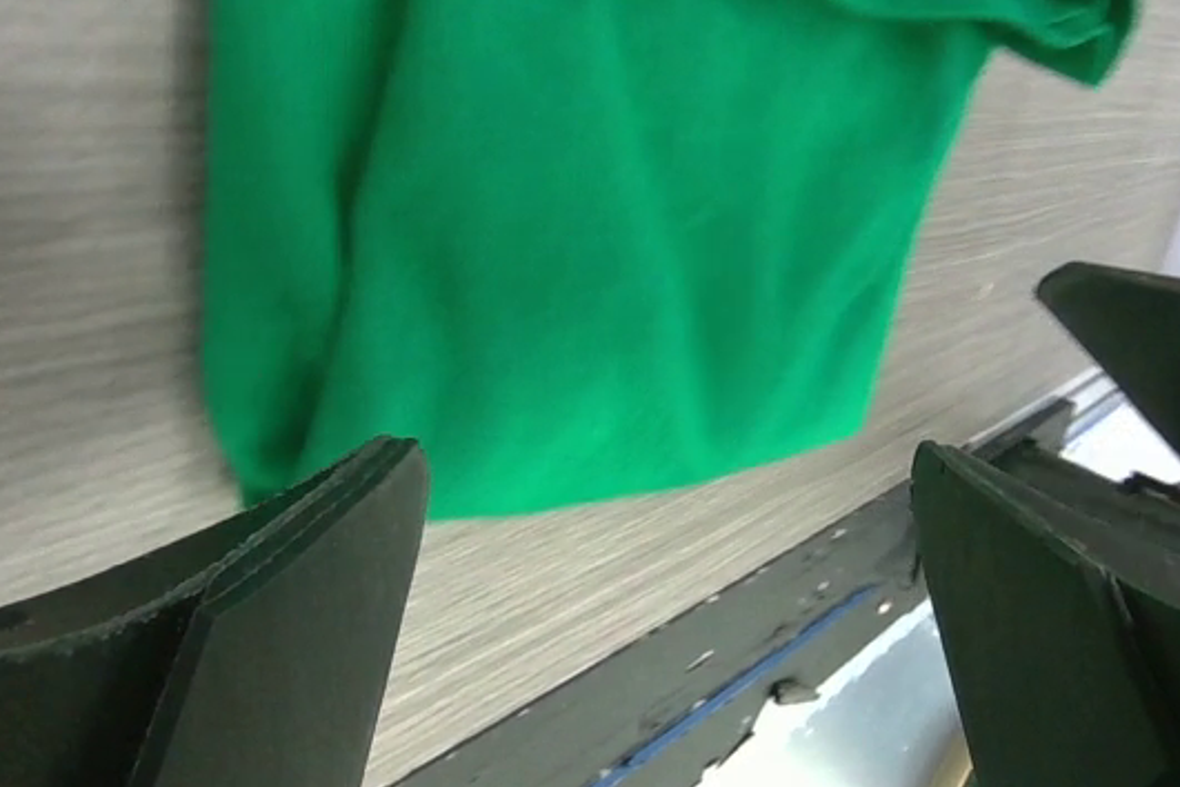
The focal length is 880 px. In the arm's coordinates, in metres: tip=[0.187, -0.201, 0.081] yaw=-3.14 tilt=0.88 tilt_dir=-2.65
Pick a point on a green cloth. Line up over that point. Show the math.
Green cloth: at (587, 92)
Spot straight below the gripper: (532, 379)
Offset right in the picture: about 0.021 m
Offset up in the picture: about 0.051 m
Picture right, in the arm's axes = (cos(yaw), sin(yaw)) = (cos(-3.14), sin(-3.14)) = (-1.000, -0.002)
Picture up, in the arm's axes = (-sin(yaw), cos(yaw)) = (0.002, -1.000)
Move = offset right * picture right + offset up * picture up = 0.021 * (-1.000, -0.002) + 0.051 * (0.002, -1.000) = (-0.021, -0.051) m
Target = tip + move = (0.187, -0.201) + (-0.021, -0.051) = (0.166, -0.252) m
Distance to move = sqrt((-0.021)^2 + (-0.051)^2) = 0.055 m
Lined up before moving (within 0.02 m)? 0.055 >= 0.02, so no
